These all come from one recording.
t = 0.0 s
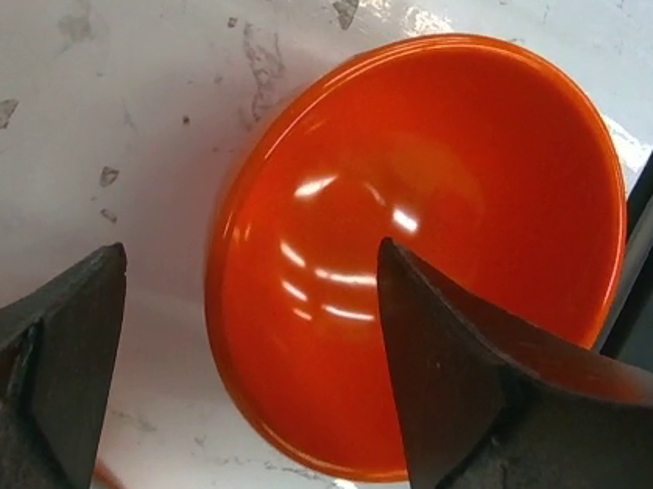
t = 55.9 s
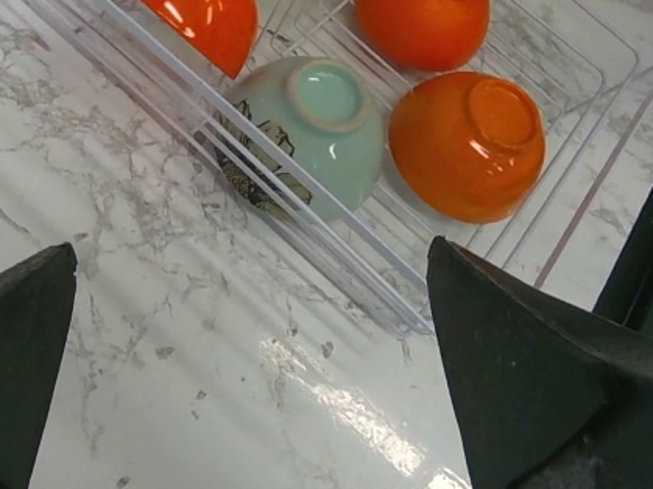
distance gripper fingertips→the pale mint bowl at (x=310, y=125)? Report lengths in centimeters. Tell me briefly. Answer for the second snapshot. That's about 21.7 cm.
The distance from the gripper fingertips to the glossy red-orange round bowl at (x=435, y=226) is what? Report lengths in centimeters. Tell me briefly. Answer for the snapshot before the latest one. The gap is 6.5 cm.
